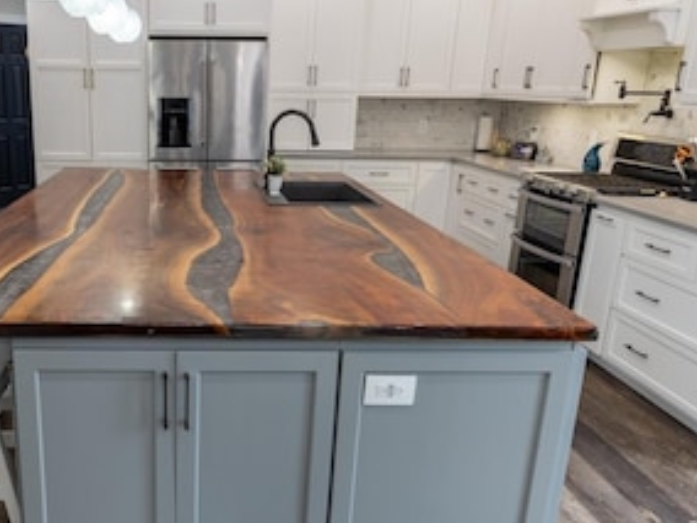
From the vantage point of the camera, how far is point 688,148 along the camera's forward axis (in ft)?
14.1

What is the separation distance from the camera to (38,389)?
59.5 inches

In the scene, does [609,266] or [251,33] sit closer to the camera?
[609,266]

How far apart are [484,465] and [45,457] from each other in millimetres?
1092

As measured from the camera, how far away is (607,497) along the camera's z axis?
277 centimetres

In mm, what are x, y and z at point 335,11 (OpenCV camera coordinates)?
(-164, -1964, 5689)

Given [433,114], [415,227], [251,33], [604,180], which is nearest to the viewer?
[415,227]

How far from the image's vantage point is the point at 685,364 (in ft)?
11.1

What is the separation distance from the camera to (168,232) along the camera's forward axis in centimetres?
239

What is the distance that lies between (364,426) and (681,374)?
2.19 meters

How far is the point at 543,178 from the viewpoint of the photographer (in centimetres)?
451

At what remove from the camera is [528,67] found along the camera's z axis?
5.46 m

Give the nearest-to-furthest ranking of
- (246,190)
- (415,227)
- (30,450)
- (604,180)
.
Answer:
1. (30,450)
2. (415,227)
3. (246,190)
4. (604,180)

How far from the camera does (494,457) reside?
1.81 metres

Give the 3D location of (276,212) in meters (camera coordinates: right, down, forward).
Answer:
(-0.32, -0.20, 2.87)

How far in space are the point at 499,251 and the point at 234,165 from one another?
2.05 metres

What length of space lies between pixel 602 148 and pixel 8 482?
438 cm

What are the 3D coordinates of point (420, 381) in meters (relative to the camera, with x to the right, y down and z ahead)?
(0.16, 0.29, 1.71)

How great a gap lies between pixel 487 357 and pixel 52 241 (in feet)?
4.52

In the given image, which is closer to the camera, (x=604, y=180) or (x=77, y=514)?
(x=77, y=514)

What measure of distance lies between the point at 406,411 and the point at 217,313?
52cm

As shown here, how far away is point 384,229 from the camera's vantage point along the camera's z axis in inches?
102
